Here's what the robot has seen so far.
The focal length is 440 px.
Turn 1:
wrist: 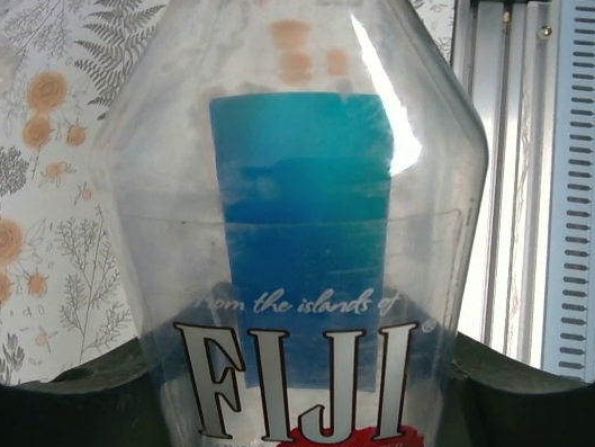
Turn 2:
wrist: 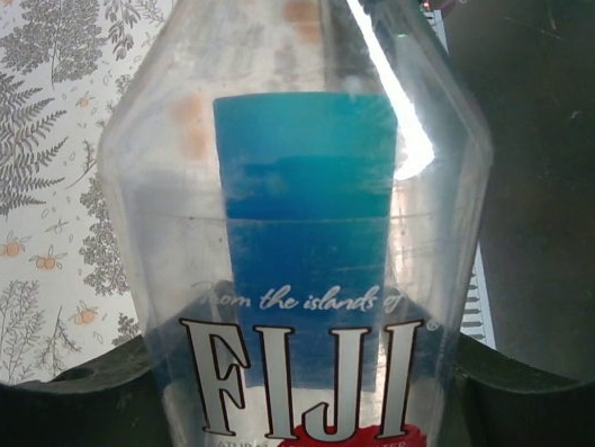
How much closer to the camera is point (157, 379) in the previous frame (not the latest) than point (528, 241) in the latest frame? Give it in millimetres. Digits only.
330
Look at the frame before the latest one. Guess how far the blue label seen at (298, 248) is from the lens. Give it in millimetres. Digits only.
53
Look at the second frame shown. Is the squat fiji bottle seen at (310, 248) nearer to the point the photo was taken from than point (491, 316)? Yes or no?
Yes
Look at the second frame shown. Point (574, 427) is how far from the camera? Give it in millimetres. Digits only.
30
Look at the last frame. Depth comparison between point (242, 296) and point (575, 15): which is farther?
point (575, 15)
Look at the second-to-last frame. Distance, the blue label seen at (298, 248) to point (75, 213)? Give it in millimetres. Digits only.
398
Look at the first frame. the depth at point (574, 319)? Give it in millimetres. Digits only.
342
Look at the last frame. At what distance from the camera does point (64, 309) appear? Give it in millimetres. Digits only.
378
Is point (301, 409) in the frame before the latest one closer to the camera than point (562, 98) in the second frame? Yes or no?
Yes
